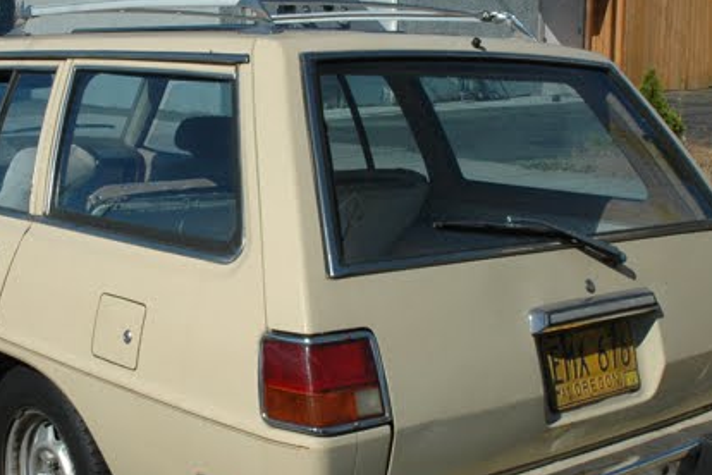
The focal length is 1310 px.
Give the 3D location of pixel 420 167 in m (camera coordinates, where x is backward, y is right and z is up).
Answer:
(-4.58, 0.22, 0.24)

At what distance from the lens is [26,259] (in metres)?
3.77

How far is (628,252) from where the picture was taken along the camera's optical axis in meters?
3.79

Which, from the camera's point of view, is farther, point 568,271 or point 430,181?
point 430,181

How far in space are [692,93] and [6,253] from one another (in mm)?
19706

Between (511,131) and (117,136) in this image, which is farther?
(511,131)

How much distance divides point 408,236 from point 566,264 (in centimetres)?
45

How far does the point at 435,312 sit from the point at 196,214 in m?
0.71

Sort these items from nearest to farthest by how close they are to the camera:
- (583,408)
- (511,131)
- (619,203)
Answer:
(583,408)
(619,203)
(511,131)

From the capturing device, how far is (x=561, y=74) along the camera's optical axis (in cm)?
418

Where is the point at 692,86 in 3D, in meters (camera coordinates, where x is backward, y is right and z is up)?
(-23.25, 5.76, 2.58)

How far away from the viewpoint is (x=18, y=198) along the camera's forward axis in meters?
4.05

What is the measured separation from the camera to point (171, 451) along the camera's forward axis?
3.25 m

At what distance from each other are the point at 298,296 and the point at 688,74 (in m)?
21.1

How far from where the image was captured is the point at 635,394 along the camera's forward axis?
3.72 meters

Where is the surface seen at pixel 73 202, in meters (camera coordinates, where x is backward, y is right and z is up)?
(-3.82, -0.83, 0.11)

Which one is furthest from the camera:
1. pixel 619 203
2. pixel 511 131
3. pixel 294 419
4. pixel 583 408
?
pixel 511 131

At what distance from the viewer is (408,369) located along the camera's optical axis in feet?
10.3

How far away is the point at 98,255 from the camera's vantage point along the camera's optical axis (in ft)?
11.6

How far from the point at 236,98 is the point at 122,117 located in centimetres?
88

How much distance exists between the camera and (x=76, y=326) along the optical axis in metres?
3.52

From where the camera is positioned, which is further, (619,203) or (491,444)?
(619,203)

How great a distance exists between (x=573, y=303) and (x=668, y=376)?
1.46 ft
